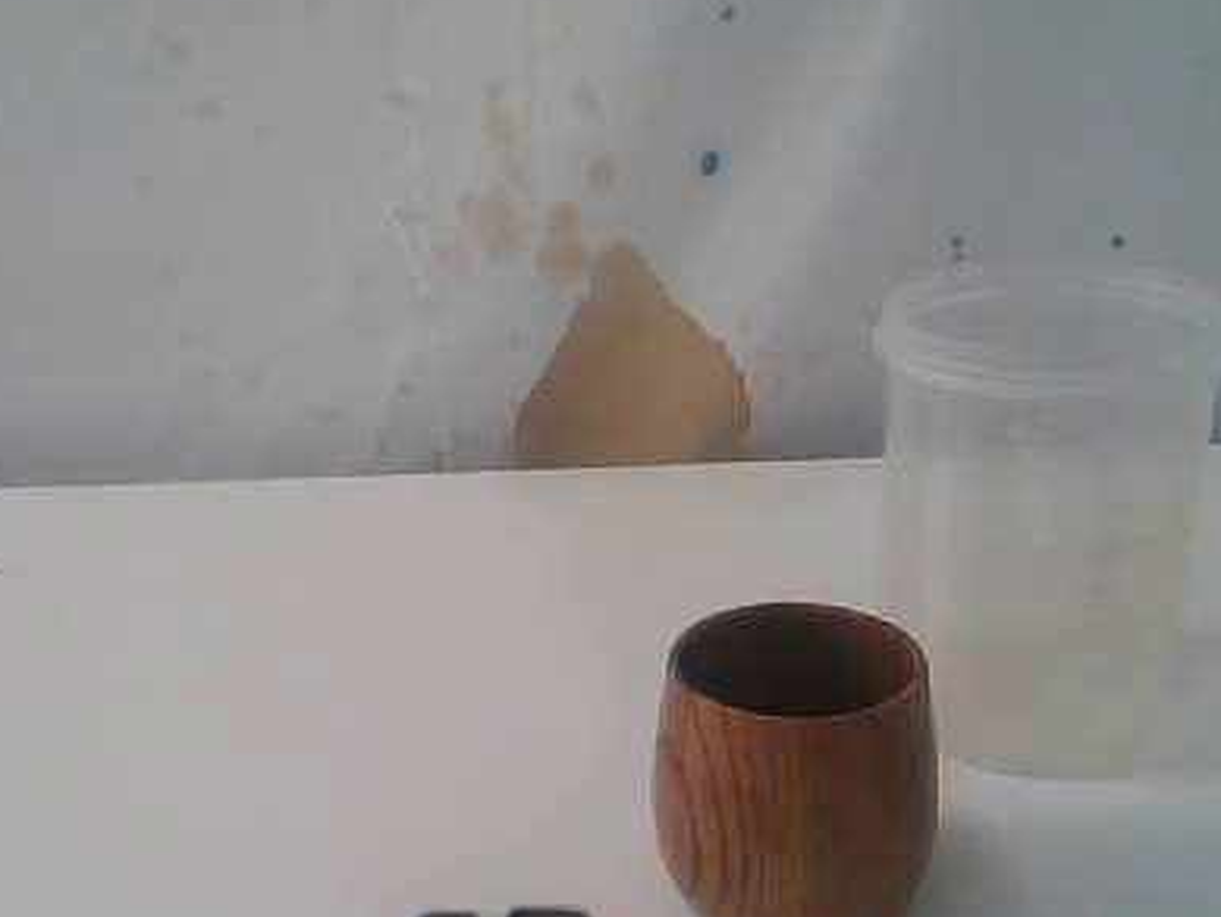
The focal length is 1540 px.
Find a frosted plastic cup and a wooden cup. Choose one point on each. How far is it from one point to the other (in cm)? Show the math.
Frosted plastic cup: at (1049, 384), depth ≈ 44.7 cm
Wooden cup: at (798, 770), depth ≈ 38.4 cm
Gap in the image plane ≈ 13.4 cm
Depth gap = 44.7 - 38.4 = 6.3 cm
Straight-line distance = √(gap in the image plane² + depth gap²) = √(13.4² + 6.3²) = 14.8 cm
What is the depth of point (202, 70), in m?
0.727
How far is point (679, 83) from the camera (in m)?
0.724
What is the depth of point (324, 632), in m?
0.615
